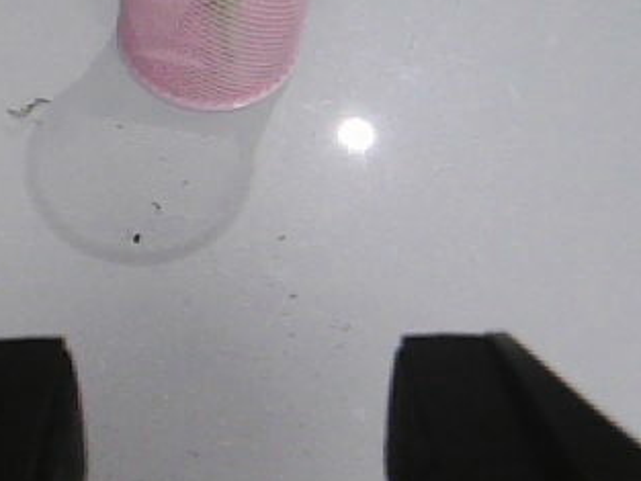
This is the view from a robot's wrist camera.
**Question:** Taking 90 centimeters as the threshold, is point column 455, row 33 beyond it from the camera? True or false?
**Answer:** false

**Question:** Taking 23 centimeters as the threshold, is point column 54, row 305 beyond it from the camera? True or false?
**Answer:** true

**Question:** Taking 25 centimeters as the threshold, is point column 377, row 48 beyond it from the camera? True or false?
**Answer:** true

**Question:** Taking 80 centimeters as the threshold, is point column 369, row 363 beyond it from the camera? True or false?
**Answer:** false

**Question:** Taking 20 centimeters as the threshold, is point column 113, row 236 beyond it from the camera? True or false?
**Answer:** true

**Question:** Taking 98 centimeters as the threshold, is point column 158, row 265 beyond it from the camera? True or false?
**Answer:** false

